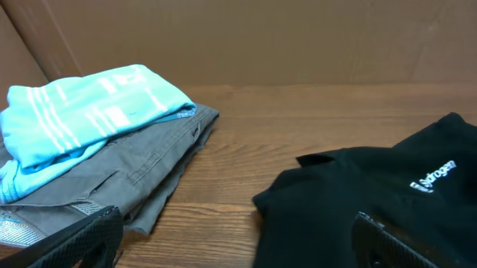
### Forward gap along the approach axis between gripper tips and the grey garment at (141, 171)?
0.146 m

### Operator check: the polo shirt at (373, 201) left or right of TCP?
right

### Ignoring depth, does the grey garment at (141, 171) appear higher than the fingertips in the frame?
yes

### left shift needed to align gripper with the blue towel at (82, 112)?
yes

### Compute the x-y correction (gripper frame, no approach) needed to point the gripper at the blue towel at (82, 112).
0.207 m to the left and 0.040 m down

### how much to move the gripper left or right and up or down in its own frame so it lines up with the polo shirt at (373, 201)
0.147 m to the right and 0.109 m down

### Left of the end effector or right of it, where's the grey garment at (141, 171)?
left

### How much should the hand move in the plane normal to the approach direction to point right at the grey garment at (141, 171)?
0.105 m to the left and 0.079 m down

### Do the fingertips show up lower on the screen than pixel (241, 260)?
no

